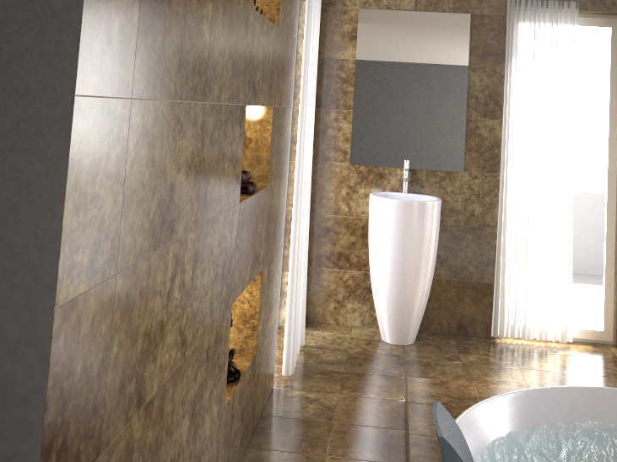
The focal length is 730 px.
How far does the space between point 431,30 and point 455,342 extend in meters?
2.03

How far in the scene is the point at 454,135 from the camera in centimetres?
490

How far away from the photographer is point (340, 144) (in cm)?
501

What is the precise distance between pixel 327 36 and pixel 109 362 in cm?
370

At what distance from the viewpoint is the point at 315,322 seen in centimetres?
522

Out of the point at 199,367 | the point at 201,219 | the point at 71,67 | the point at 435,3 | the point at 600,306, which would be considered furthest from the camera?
the point at 600,306

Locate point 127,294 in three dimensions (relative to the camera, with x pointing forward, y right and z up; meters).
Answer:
(1.65, -0.39, -0.13)

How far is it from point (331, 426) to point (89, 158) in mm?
2550

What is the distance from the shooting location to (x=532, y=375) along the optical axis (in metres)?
4.45

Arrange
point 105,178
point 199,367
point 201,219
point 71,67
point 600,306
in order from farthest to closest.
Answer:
point 600,306 → point 199,367 → point 201,219 → point 105,178 → point 71,67

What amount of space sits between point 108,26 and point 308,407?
2.79m

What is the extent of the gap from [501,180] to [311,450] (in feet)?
7.53

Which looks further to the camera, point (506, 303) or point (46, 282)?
point (506, 303)

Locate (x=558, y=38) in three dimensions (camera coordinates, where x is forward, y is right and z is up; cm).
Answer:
(472, 168, 126)

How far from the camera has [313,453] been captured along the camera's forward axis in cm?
337

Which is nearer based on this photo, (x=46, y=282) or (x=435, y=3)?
(x=46, y=282)

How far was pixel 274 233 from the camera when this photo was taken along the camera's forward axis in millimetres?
3617

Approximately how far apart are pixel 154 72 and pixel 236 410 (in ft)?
5.82

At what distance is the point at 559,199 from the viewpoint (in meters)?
4.86

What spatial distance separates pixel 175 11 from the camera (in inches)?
67.3

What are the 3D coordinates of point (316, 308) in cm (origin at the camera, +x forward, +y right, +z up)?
(520, 6, -50)

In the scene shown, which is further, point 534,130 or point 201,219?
point 534,130

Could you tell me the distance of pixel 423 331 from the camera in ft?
16.9
